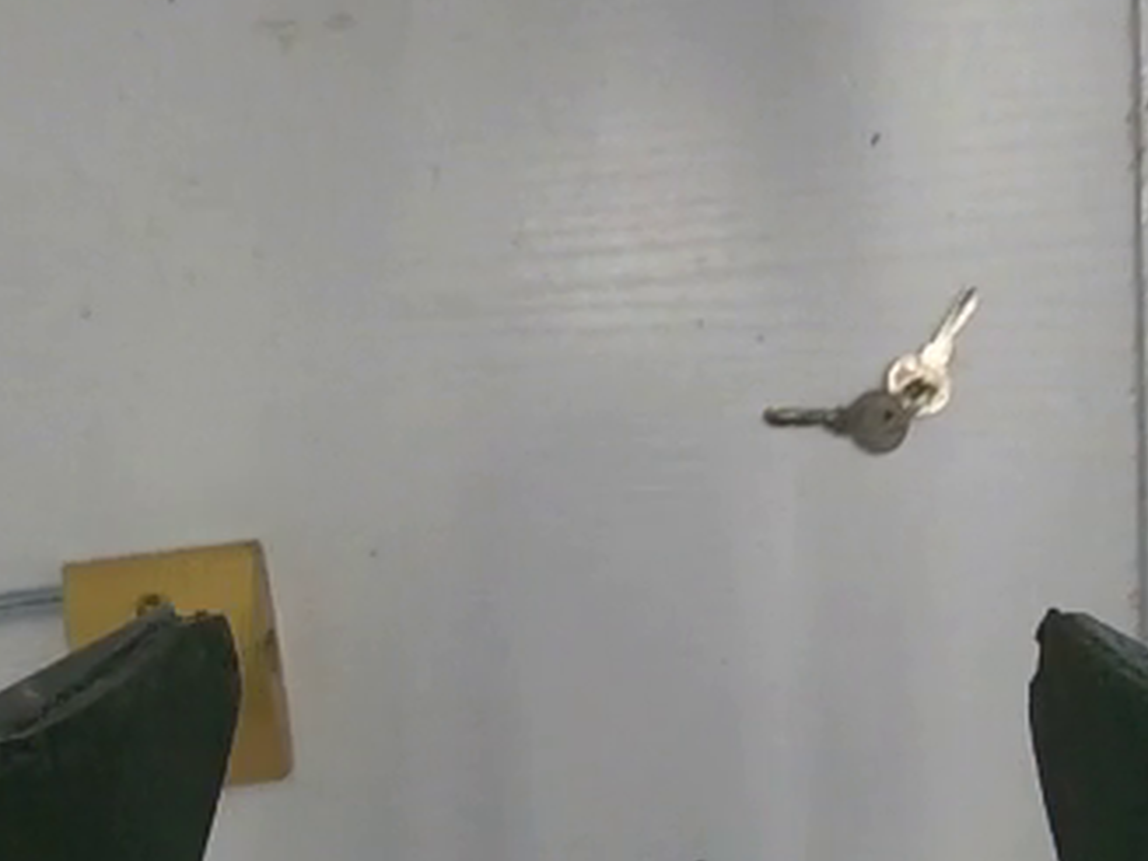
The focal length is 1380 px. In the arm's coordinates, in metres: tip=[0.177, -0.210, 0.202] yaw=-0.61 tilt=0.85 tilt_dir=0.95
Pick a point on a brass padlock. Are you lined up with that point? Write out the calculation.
Brass padlock: at (208, 575)
Spot straight below the gripper: (629, 537)
Offset right in the picture ≈ -0.098 m
Offset up in the picture ≈ -0.009 m
Picture right, in the arm's axes = (cos(yaw), sin(yaw)) = (cos(-0.61), sin(-0.61)) = (0.820, -0.573)
Picture up, in the arm's axes = (-sin(yaw), cos(yaw)) = (0.573, 0.820)
Move = offset right · picture right + offset up · picture up = -0.098 · (0.820, -0.573) + (-0.009) · (0.573, 0.820) = (-0.086, 0.049) m
Goal = tip + move = (0.177, -0.210) + (-0.086, 0.049) = (0.091, -0.161) m
Length of the move = √((-0.086)² + 0.049²) = 0.099 m
Lined up (within 0.02 m)? 0.099 ≥ 0.02, so no
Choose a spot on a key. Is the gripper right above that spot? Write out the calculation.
Key: at (922, 372)
Spot straight below the gripper: (629, 537)
Offset right in the picture ≈ 0.070 m
Offset up in the picture ≈ 0.040 m
Picture right, in the arm's axes = (cos(yaw), sin(yaw)) = (cos(-0.61), sin(-0.61)) = (0.820, -0.573)
Picture up, in the arm's axes = (-sin(yaw), cos(yaw)) = (0.573, 0.820)
Move = offset right · picture right + offset up · picture up = 0.070 · (0.820, -0.573) + 0.040 · (0.573, 0.820) = (0.080, -0.007) m
Goal = tip + move = (0.177, -0.210) + (0.080, -0.007) = (0.257, -0.217) m
Length of the move = √(0.080² + (-0.007)²) = 0.080 m
Lined up (within 0.02 m)? 0.080 ≥ 0.02, so no
